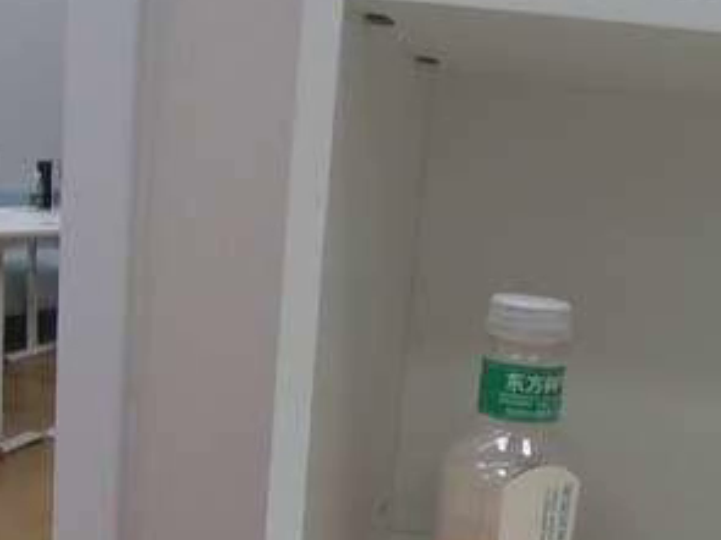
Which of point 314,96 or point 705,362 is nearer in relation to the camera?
point 314,96

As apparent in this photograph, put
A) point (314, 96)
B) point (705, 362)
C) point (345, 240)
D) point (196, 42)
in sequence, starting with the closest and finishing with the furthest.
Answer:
point (314, 96), point (345, 240), point (705, 362), point (196, 42)

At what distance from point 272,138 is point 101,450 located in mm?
269

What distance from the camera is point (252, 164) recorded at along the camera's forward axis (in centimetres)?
71.3

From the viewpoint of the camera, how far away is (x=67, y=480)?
0.756 meters

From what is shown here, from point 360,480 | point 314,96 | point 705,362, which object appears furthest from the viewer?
point 705,362

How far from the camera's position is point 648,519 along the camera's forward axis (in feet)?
2.130

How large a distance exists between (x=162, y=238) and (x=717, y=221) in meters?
0.395

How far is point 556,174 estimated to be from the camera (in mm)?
648

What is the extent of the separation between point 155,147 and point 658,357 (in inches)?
15.27

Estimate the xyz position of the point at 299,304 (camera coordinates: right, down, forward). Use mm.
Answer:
(-27, 16, 448)

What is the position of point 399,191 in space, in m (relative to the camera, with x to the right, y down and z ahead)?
(0.024, -0.046, 0.595)

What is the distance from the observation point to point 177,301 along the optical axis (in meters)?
0.736

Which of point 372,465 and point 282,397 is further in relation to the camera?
point 372,465

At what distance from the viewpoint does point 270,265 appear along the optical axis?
71.5 centimetres

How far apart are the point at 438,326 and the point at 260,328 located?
0.136 metres

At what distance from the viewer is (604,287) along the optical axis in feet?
2.119

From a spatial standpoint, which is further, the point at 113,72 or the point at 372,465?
the point at 113,72

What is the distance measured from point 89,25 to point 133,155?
92 millimetres

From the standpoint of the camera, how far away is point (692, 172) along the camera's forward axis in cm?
62.6

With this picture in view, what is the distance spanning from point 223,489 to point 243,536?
0.039 metres

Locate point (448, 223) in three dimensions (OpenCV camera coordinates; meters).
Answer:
(0.061, -0.031, 0.668)

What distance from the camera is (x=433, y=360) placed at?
67.8 cm
